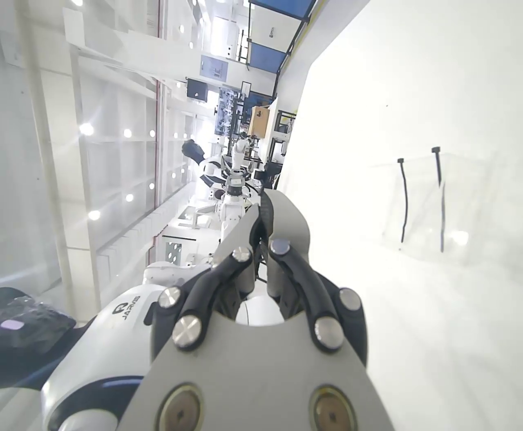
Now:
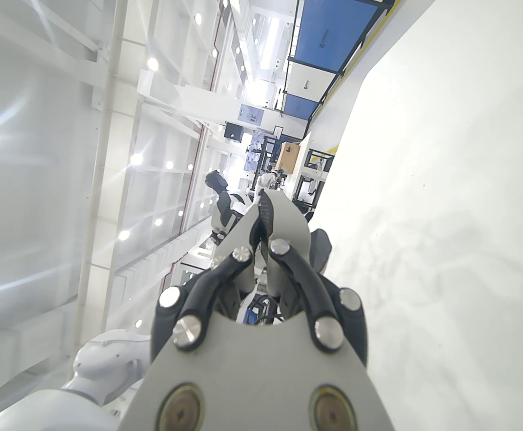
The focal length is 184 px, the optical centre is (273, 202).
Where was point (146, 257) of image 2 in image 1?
[128, 232]
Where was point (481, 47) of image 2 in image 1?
[341, 93]
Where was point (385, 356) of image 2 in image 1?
[309, 228]
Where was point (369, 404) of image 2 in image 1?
on the gripper
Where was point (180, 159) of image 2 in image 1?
[139, 125]
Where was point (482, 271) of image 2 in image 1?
[330, 186]
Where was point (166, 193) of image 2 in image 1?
[134, 166]
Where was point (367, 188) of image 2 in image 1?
[307, 156]
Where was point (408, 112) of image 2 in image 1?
[323, 114]
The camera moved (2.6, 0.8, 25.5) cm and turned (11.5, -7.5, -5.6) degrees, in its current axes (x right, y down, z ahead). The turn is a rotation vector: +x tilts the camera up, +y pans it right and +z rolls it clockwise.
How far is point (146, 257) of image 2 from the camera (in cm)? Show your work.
Same point in image 1: (128, 232)
Lens distortion: small
With the camera's turn undone = (128, 232) rotated by (-11.5, 7.5, 5.6) degrees = (155, 254)
Parallax in x = 155 - 146 = 9 px, too small to triangulate
Depth by eye ≈ 409.8 cm
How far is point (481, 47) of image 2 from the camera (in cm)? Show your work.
Same point in image 1: (341, 93)
Lens distortion: too large to triangulate
Depth by eye ≈ 18.2 cm
